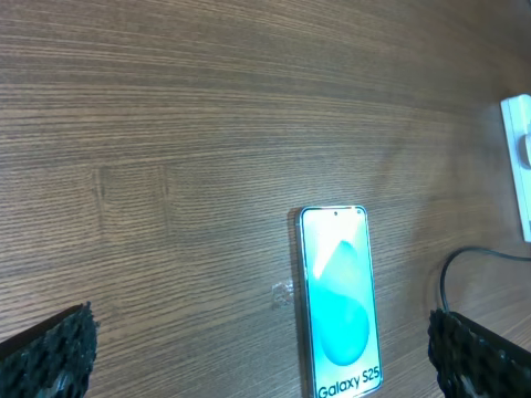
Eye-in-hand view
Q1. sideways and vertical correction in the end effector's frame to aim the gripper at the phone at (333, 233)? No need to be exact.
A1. right 2 in, then down 3 in

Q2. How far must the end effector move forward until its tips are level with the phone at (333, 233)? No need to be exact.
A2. 7 in

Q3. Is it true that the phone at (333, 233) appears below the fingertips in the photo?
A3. no

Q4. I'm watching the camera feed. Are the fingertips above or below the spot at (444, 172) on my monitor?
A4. below

